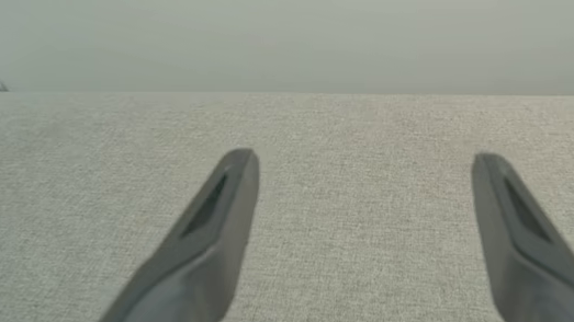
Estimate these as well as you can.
The image puts point (92, 35) at a depth of 78.0 cm.
A straight line from point (114, 4) to point (42, 295) would be 52.2 cm long.
Point (114, 4) appears at a camera distance of 73.6 cm.
